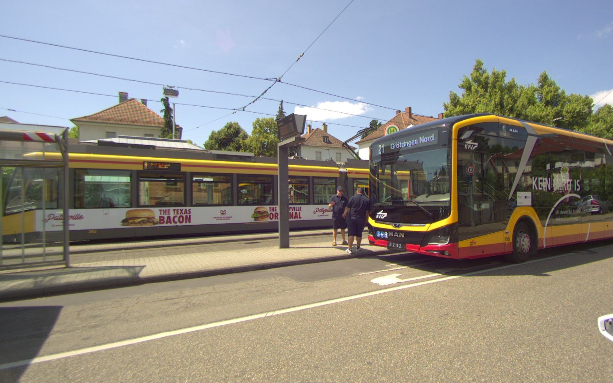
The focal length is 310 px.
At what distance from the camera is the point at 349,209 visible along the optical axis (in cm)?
805

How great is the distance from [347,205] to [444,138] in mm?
2898

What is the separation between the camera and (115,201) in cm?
1066

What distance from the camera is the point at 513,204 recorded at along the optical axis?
23.4 ft

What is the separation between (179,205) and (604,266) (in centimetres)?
1214

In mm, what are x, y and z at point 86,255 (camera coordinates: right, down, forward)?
(-5881, 1575, 8311)

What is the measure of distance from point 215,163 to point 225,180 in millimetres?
758

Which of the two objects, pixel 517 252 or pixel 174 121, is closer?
pixel 517 252

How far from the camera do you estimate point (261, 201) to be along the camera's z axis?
43.6 feet

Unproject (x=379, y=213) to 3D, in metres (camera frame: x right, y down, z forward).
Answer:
(1.68, 0.44, 7.43)

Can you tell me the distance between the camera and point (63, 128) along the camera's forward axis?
552 cm

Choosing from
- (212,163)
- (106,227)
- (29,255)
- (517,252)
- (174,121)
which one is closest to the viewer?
(517,252)

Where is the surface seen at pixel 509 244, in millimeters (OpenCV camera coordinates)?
(4449, 1089, 6972)

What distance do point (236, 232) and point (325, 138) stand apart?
49121 millimetres

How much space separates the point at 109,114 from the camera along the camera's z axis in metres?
37.3

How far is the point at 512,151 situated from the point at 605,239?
6.43m

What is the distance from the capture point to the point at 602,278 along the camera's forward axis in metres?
5.70

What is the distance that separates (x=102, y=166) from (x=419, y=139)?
1001 cm

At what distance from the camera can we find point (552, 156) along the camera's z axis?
850cm

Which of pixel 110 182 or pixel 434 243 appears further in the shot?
pixel 110 182

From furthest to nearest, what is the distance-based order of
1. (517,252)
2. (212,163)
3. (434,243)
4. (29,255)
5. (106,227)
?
(212,163) → (106,227) → (29,255) → (517,252) → (434,243)

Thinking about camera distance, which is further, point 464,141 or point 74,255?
point 74,255

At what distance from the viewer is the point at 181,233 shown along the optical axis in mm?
13511
